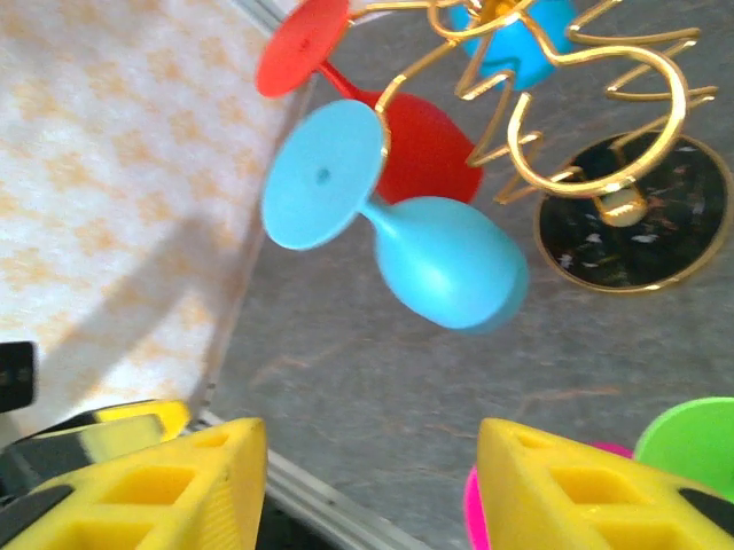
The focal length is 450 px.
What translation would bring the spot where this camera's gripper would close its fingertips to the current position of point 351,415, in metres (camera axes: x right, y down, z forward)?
(-0.025, 0.138, 0.444)

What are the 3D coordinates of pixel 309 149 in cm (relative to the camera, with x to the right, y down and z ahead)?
(-3.1, -6.0, 22.0)

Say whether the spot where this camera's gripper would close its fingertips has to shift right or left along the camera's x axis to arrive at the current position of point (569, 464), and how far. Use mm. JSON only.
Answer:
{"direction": "right", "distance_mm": 31}

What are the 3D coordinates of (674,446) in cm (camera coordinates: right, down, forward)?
(16.2, 9.4, 23.7)

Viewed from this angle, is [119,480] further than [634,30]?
No

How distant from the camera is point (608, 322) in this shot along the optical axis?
0.395 meters

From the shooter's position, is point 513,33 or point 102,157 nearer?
point 513,33

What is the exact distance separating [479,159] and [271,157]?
624 mm

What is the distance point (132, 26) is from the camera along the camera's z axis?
654 mm

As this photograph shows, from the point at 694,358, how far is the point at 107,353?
0.731 meters

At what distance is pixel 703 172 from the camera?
1.200 ft

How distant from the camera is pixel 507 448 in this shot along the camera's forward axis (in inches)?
2.98

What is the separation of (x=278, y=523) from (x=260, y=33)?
2.599ft

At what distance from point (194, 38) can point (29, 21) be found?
22.4 cm

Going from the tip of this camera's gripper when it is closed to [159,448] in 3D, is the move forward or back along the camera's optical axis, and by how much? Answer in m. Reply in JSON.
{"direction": "back", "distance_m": 0.017}

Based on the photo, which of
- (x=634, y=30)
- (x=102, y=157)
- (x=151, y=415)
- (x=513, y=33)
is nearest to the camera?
(x=151, y=415)

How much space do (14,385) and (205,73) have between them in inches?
24.45

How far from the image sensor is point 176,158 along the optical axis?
722 mm

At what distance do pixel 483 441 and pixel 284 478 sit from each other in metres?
0.553

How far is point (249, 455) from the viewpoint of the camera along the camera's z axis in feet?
0.268

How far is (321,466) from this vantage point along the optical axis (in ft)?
1.777

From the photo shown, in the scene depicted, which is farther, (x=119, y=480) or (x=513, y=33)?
(x=513, y=33)

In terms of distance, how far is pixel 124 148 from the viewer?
0.662m

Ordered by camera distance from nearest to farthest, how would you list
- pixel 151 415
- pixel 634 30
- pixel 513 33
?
pixel 151 415, pixel 513 33, pixel 634 30

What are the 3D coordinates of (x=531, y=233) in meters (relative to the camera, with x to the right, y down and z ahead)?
(0.166, -0.040, 0.465)

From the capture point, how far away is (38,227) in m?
0.593

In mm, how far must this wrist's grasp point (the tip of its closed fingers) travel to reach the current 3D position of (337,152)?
146
